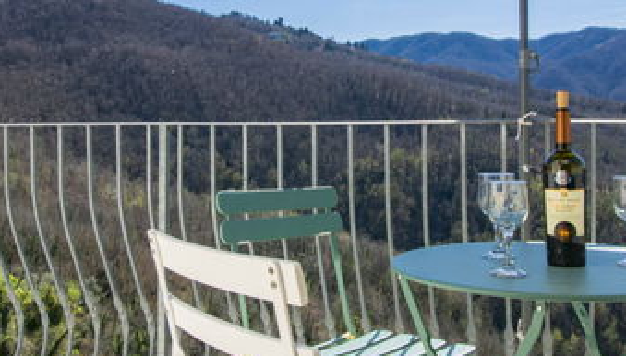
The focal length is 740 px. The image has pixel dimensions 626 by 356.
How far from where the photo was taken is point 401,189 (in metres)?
14.2

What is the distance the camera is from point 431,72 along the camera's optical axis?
36.3 metres

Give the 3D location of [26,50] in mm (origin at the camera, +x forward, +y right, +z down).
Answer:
(38723, -14837, -6675)

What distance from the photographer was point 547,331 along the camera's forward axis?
104 inches

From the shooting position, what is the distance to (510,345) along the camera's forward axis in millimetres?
2578

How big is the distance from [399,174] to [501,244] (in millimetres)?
13199

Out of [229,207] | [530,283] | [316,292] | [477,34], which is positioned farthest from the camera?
[477,34]

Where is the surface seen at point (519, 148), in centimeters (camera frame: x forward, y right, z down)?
(258, 72, -11)

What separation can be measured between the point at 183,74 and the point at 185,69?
56 cm

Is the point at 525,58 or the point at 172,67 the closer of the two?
the point at 525,58

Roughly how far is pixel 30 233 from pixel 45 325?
10.1 meters

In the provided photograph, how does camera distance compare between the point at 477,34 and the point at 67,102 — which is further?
the point at 477,34

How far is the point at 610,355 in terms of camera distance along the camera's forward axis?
496 centimetres

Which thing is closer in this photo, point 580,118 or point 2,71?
point 580,118

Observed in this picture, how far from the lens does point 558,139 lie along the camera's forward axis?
1.94m

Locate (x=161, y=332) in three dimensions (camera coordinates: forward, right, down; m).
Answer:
(2.98, -0.59, 0.60)

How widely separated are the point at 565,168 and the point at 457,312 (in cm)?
877

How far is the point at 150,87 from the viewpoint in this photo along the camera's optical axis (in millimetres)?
35616

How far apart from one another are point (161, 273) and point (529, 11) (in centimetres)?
166

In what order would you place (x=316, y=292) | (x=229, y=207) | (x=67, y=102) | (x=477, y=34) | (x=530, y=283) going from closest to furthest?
(x=530, y=283) < (x=229, y=207) < (x=316, y=292) < (x=67, y=102) < (x=477, y=34)

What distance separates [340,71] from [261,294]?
3379cm

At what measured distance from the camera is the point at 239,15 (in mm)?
46745

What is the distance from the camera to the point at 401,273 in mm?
2012
